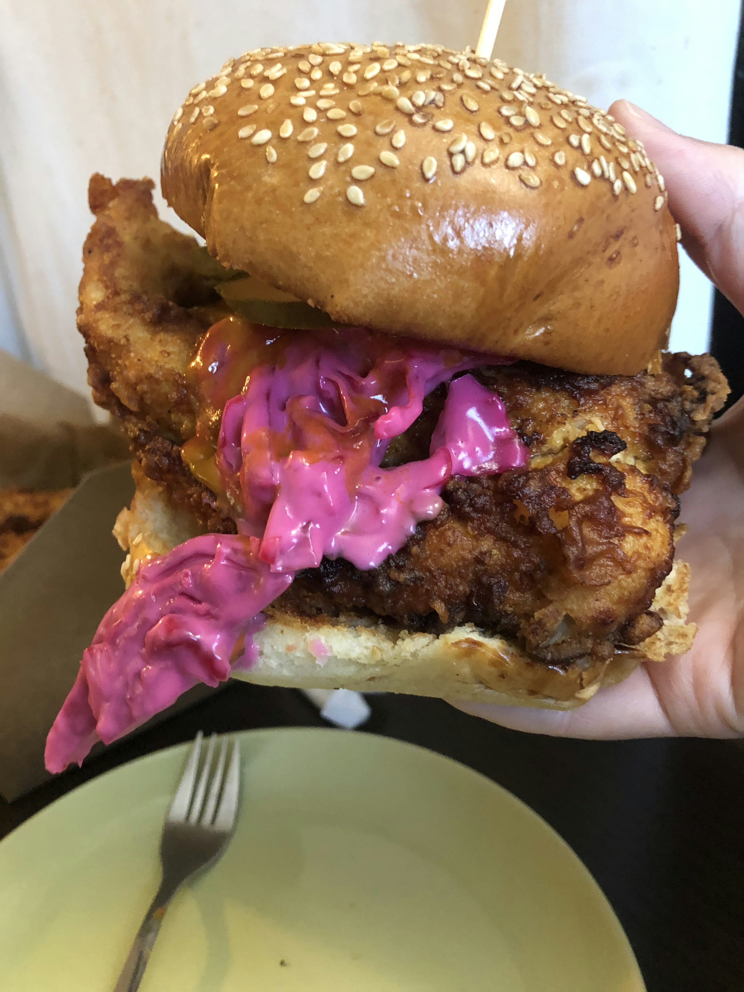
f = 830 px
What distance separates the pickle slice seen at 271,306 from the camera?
Somewhere near 17.8 centimeters.
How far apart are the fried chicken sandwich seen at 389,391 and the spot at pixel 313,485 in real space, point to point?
About 2.7 centimeters, straight-line.
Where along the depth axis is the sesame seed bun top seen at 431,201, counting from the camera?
Its depth is about 14.6 centimeters.
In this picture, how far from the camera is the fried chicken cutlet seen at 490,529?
The depth is 17.0 centimeters.
